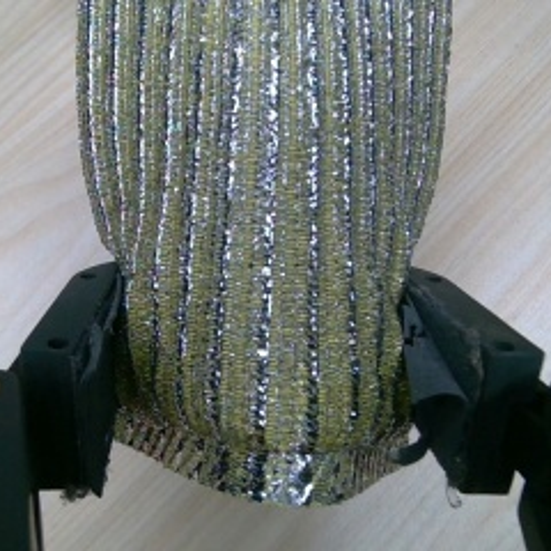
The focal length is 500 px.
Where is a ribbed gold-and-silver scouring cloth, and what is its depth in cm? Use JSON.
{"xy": [262, 104], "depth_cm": 7.5}
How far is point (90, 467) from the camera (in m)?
0.075
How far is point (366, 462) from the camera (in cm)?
8.2
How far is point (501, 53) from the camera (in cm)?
20.1
